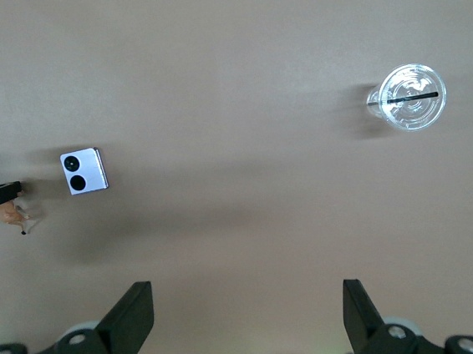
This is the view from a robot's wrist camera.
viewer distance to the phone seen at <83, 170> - 64.2cm.
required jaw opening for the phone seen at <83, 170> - 8.0cm.
